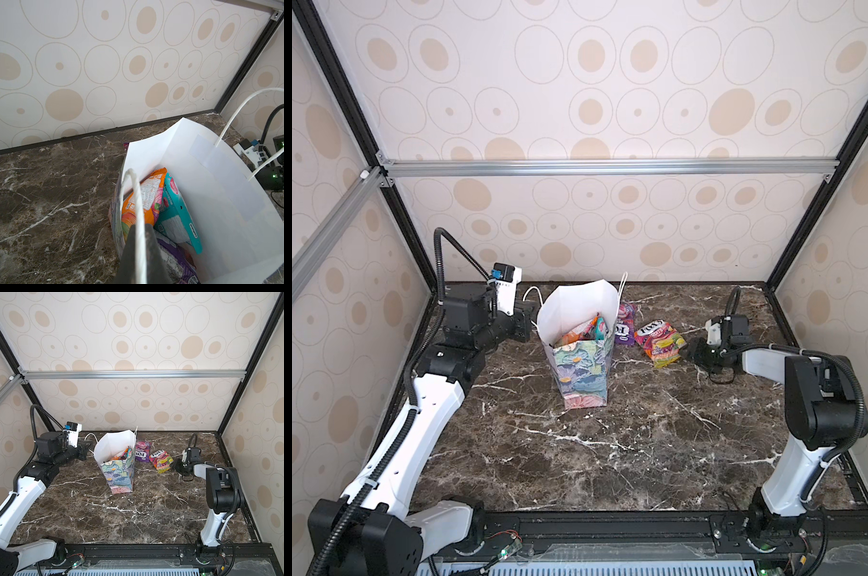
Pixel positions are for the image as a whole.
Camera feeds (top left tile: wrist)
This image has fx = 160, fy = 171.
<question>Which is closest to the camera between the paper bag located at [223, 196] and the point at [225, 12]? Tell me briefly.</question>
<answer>Closer: the paper bag located at [223, 196]</answer>
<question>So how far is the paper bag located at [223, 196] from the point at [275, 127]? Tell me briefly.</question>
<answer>roughly 65.0 cm</answer>
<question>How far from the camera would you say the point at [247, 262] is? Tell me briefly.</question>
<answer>I'd estimate 20.8 cm.</answer>
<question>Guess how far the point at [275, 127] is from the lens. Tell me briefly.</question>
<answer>About 69.1 cm from the camera.</answer>
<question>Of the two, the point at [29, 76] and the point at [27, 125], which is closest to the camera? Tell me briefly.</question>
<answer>The point at [29, 76] is closer.</answer>
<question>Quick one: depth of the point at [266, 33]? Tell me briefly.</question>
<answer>63.7 cm, roughly.</answer>
